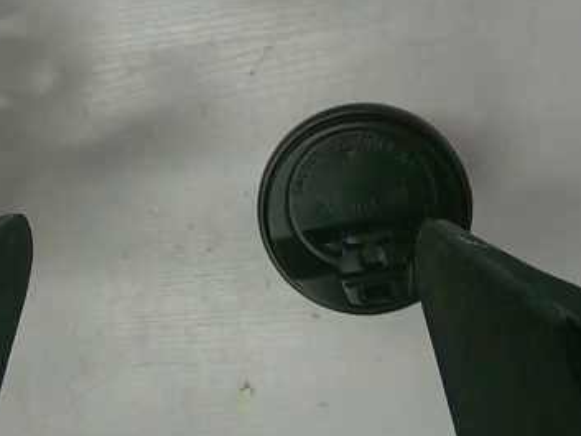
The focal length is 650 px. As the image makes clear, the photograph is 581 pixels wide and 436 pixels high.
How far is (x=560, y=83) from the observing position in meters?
0.347

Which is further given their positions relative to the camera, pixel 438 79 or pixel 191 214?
pixel 191 214

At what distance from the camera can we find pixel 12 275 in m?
0.134

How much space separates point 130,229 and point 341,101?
0.475 feet

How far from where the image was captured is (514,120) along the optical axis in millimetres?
352

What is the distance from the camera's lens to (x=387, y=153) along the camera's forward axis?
0.868 ft

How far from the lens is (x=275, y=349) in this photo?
0.388 meters

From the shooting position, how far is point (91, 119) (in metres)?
0.373

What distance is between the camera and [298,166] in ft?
0.883

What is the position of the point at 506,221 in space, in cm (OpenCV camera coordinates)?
(11.6, 0.1, 36.2)

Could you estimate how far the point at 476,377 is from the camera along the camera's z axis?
120 mm

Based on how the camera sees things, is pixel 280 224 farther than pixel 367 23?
No

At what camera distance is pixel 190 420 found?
401 millimetres

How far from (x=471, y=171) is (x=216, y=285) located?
15.7 centimetres

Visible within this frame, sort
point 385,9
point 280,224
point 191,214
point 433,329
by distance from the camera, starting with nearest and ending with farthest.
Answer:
point 433,329 < point 280,224 < point 385,9 < point 191,214

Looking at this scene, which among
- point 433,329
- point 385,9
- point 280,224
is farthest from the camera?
point 385,9

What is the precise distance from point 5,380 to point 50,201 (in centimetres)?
12.1

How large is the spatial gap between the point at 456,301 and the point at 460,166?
15.0 cm

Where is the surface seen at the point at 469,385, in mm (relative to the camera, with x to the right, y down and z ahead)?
(32, 30, 123)

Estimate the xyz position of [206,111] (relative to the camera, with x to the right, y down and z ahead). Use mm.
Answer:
(-48, -61, 366)

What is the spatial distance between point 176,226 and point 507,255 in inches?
11.05

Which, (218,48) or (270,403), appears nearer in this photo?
(218,48)

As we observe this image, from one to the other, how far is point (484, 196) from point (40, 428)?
30.5cm
